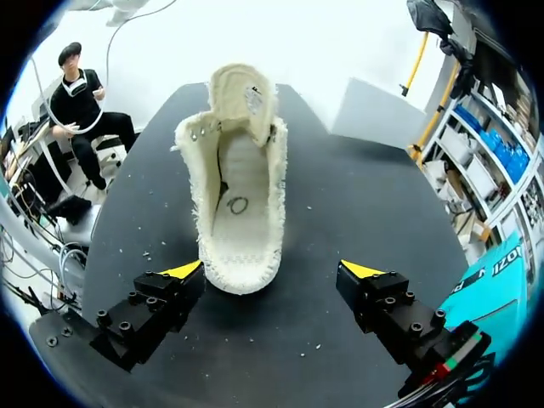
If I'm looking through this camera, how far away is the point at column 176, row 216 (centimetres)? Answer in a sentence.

From where the picture was taken, the point at column 176, row 216 is about 18.5 centimeters away.

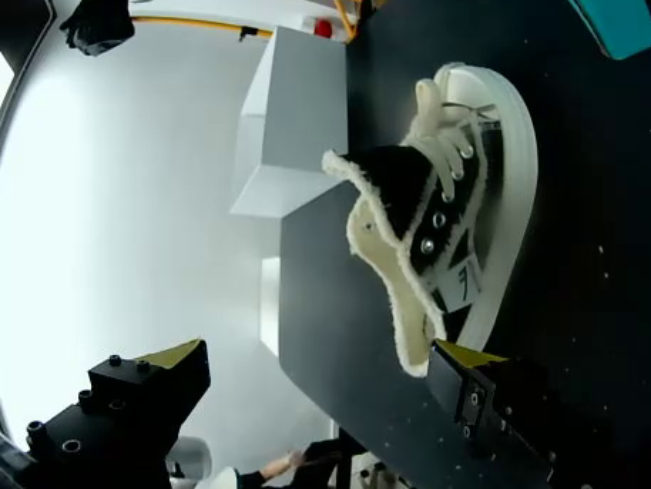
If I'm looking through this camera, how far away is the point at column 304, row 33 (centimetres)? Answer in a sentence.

From where the picture was taken, the point at column 304, row 33 is about 45.9 centimeters away.

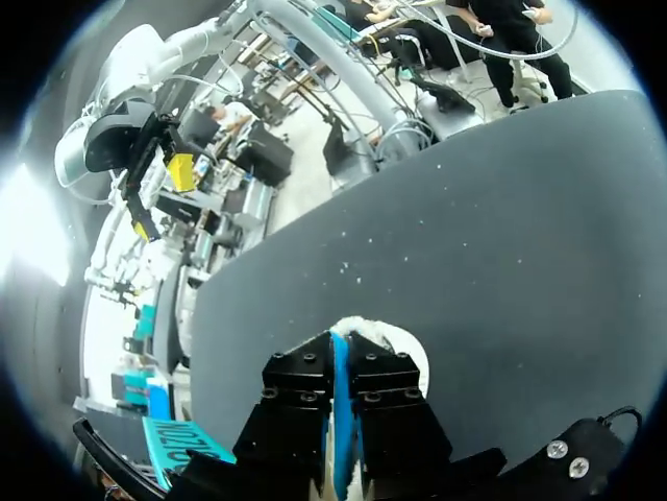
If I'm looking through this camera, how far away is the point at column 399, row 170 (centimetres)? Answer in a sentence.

From where the picture was taken, the point at column 399, row 170 is about 22.3 centimeters away.

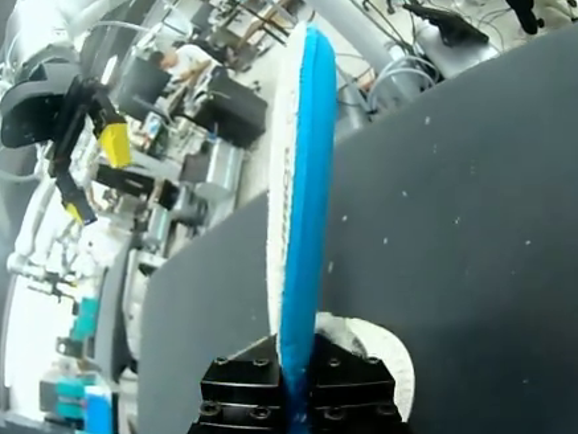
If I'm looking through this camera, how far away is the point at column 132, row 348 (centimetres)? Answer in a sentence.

From where the picture was taken, the point at column 132, row 348 is about 99.8 centimeters away.

